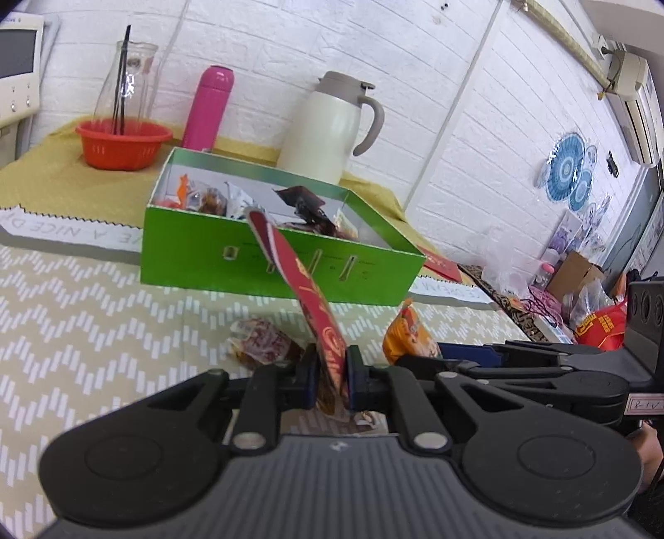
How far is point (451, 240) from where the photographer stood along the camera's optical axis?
960mm

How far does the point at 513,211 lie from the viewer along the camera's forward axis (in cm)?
99.3

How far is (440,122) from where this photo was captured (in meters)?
0.705

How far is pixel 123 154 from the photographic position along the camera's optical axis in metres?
0.355

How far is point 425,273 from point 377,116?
289 mm

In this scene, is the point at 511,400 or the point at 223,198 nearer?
the point at 511,400

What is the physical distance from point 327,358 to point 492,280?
88.3cm

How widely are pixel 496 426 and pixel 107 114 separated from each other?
0.583 metres

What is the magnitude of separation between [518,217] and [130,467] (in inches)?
48.73

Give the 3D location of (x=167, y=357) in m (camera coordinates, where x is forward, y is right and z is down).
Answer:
(0.175, -0.115, 0.054)

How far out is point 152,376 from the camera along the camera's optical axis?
0.515 ft

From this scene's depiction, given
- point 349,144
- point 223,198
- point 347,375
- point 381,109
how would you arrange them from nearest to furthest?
point 347,375 < point 223,198 < point 381,109 < point 349,144

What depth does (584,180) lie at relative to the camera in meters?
1.072

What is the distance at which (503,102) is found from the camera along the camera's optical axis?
0.719 m

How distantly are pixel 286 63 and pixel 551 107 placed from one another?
90.4 cm

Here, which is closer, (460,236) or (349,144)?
(349,144)

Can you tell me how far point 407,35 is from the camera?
54.0cm

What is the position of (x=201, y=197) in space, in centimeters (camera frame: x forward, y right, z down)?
(25.8, -13.0, -7.2)

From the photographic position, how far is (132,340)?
17.0cm

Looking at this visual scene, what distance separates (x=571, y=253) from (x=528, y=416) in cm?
163.4

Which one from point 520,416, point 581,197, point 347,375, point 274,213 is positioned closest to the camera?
point 520,416

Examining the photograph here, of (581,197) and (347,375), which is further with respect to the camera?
(581,197)

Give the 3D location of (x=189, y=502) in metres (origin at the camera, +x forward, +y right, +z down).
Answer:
(0.038, -0.026, 0.039)
